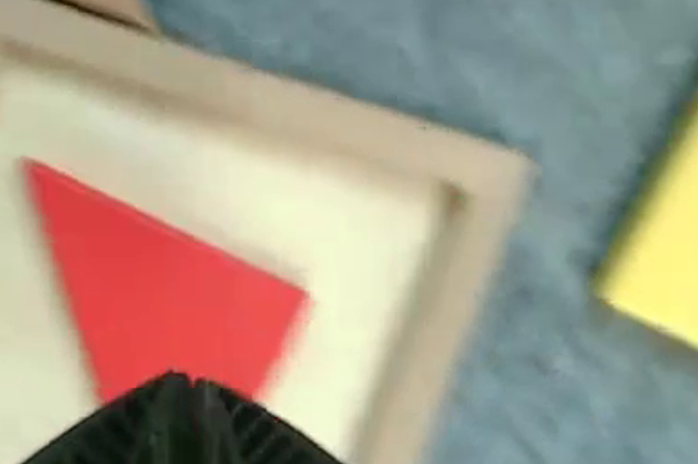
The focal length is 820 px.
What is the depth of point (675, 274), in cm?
16.4
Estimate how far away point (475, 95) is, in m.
0.172
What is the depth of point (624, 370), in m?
0.173
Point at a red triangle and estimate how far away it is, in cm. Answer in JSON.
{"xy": [160, 301], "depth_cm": 17.0}
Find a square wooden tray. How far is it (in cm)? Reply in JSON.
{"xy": [381, 207], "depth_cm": 17.0}
